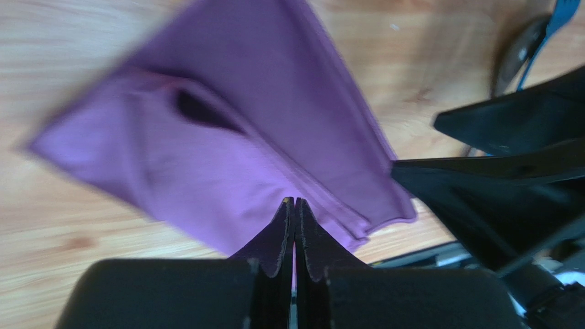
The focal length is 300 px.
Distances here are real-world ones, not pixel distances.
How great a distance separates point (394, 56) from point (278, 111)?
0.279 ft

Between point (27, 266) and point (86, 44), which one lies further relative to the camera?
point (27, 266)

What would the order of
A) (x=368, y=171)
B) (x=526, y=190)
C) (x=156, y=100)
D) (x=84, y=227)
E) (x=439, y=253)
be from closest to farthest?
(x=526, y=190) → (x=156, y=100) → (x=84, y=227) → (x=368, y=171) → (x=439, y=253)

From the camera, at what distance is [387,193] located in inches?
10.71

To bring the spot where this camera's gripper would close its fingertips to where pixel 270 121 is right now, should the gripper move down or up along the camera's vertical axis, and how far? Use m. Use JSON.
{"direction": "up", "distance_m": 0.049}

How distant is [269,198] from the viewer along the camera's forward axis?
229 mm

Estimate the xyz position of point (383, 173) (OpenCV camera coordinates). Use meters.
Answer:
(0.075, 0.005, 0.255)

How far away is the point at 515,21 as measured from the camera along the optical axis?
0.210 m

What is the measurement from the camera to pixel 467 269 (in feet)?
0.108

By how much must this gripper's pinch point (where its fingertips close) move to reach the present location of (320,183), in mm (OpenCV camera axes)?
(20, -6, 91)

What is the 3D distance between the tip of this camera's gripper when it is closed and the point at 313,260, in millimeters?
73

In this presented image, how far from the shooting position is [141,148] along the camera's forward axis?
0.176m

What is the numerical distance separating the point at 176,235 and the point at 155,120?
3.78 inches

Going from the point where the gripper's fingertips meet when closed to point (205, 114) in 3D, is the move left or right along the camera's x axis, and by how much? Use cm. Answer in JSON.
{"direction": "left", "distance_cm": 5.3}

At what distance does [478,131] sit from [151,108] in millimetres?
205

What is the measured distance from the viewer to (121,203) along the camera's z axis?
0.631ft

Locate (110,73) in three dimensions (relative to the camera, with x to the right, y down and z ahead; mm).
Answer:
(-94, -47, 148)

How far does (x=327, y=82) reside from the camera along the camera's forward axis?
0.625 ft

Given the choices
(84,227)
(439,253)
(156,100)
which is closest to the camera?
(156,100)

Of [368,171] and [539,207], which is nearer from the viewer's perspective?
[539,207]

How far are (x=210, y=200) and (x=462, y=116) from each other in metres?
0.183

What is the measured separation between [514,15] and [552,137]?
3.87 inches

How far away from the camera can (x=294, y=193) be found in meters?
0.235

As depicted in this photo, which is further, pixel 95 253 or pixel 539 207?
pixel 95 253

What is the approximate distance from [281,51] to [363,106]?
0.074 meters

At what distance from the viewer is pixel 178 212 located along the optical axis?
0.208m

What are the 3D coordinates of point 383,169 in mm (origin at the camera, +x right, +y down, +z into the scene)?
(74, 2, 253)
